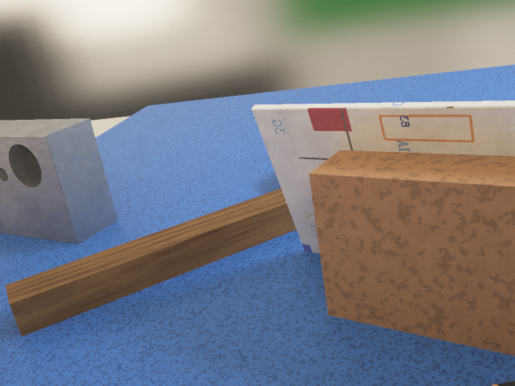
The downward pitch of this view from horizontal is 21°.
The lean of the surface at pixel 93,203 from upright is 0°.
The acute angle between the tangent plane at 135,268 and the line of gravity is 0°.
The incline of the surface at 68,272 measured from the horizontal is 0°.
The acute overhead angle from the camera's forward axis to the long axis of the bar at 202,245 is 65°.
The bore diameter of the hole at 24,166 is 32 mm.
